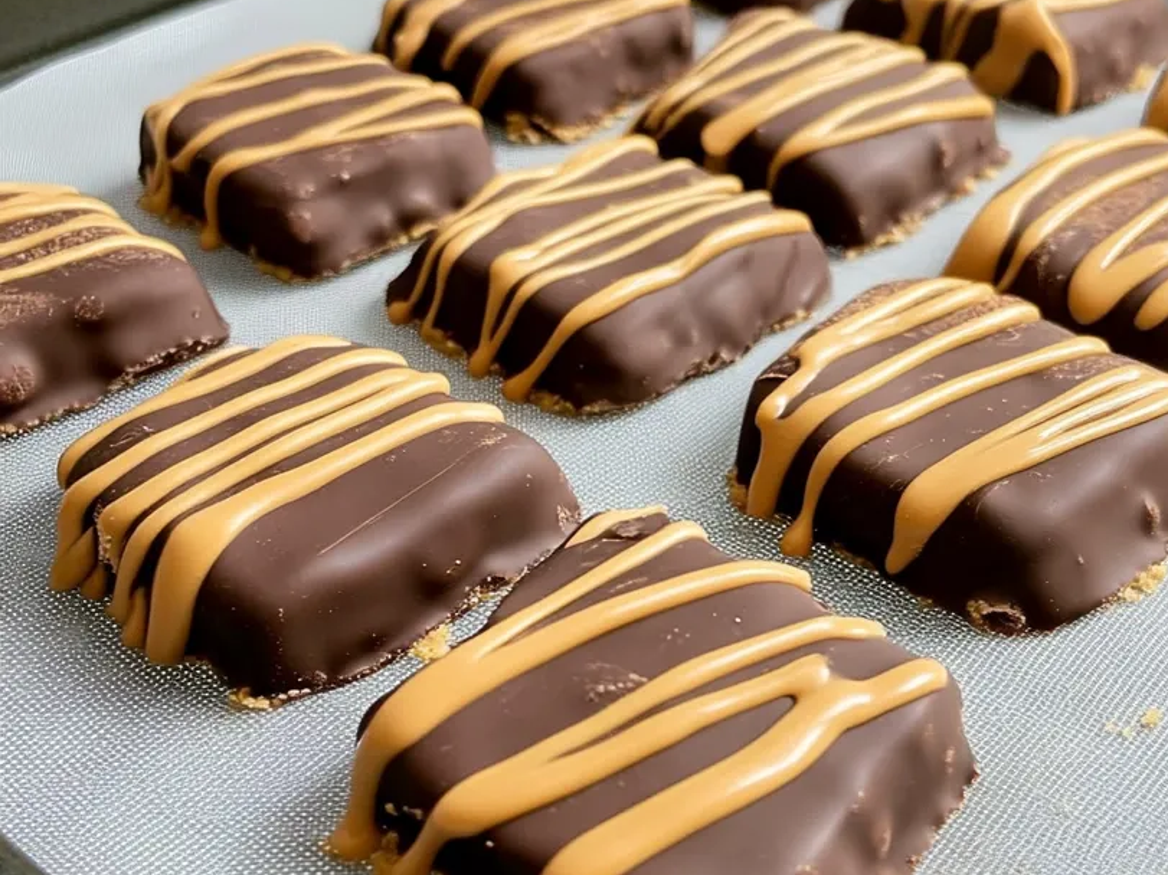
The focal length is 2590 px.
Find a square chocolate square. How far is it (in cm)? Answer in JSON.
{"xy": [671, 780], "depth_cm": 24.8}
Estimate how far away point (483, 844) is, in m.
0.25
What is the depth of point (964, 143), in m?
0.36
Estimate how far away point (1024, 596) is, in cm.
28.5
